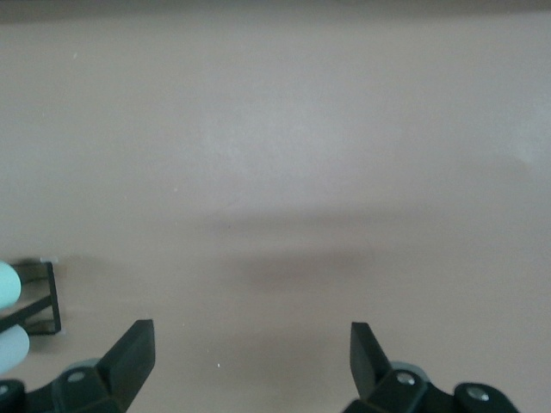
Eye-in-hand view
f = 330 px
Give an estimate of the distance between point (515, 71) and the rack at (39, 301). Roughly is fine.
0.88m
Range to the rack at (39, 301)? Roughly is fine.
0.55m
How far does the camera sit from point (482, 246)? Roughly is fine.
0.58m
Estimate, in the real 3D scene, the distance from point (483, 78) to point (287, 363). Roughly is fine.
0.60m
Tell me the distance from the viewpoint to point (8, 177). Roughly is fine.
0.57m
